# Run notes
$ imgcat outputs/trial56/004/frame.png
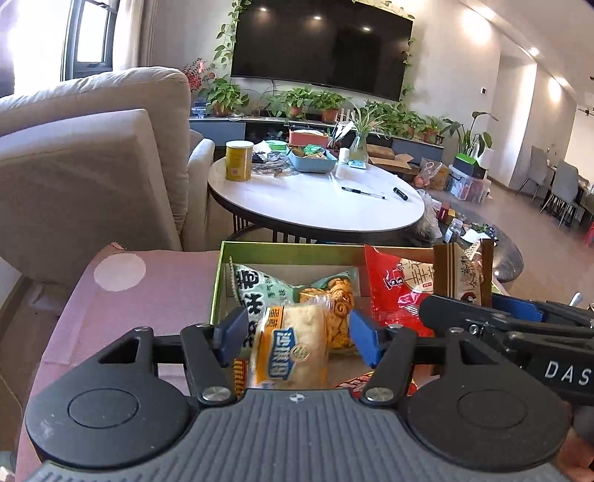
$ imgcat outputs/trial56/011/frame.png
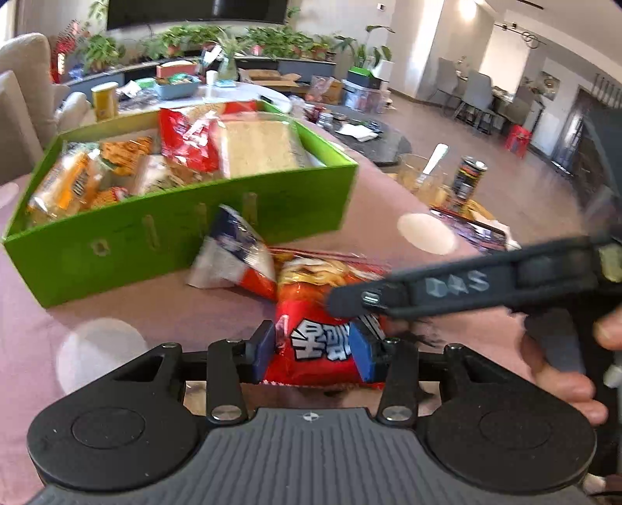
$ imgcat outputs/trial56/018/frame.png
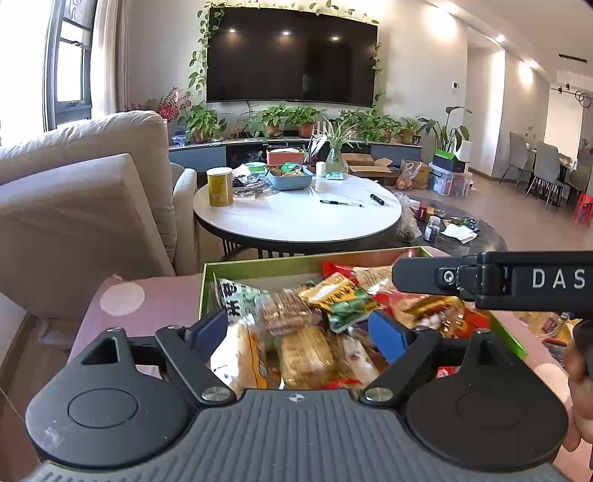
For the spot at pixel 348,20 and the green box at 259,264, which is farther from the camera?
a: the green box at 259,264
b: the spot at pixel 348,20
b
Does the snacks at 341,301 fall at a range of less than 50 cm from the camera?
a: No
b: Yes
b
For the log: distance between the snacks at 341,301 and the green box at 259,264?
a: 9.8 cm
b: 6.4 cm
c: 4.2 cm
a
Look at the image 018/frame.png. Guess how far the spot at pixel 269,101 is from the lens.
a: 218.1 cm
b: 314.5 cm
a
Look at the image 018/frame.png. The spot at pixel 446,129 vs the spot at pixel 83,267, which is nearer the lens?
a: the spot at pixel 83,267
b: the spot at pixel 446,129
a
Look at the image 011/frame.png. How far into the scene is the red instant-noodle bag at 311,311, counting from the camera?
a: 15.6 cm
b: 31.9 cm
a
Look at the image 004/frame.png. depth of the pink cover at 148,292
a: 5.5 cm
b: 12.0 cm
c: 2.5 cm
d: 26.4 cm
d
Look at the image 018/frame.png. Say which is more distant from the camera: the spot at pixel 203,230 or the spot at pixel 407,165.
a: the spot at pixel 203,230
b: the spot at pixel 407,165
b
